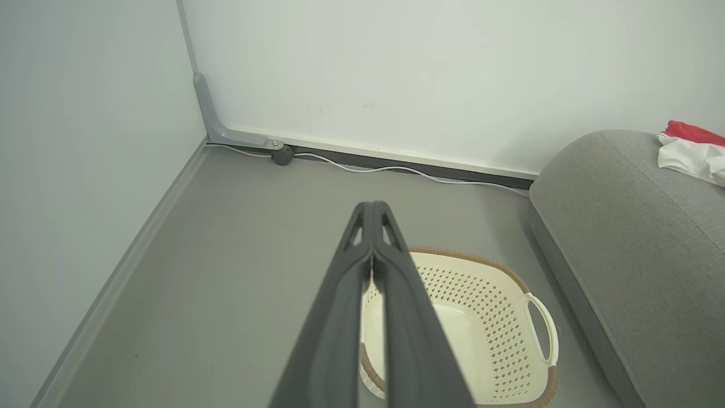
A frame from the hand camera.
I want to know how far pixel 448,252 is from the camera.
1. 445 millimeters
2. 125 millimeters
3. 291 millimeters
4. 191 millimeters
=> 1
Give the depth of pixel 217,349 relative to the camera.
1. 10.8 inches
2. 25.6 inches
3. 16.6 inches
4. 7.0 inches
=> 3
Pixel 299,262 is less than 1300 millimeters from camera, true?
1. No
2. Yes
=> 2
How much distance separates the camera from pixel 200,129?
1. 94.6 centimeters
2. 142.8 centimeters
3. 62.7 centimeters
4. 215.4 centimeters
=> 3
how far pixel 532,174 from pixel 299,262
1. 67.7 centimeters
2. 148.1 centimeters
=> 1
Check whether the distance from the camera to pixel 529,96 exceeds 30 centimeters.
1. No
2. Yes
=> 2
